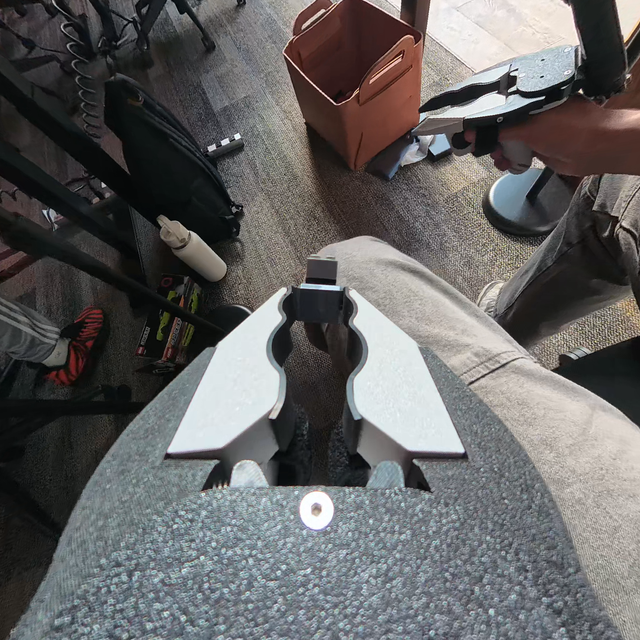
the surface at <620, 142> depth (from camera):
27.0 centimetres.
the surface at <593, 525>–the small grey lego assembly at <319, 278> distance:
17.5 centimetres.
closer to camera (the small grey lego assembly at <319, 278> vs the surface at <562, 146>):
The small grey lego assembly at <319, 278>.
